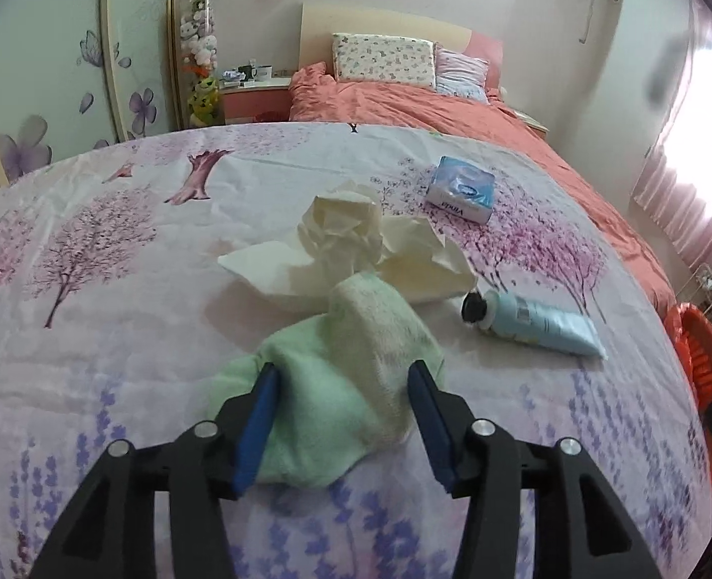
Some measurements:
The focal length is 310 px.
- lens-to-pixel (x=298, y=100) distance (inches): 47.5
- pixel (x=161, y=82) depth from viewpoint (inches): 51.2
- camera proximity the blue tissue pack at (x=463, y=189) vs pixel (x=578, y=329): pixel (x=578, y=329)
- camera-to-crumpled green cloth at (x=347, y=370) distance (inches): 4.5
- nearer item, the pale blue tube at (x=538, y=324) vs pixel (x=353, y=141): pale blue tube at (x=538, y=324)
- 3D distance between pixel (x=578, y=329) and the pale blue tube at (x=538, y=324) (inches): 1.4
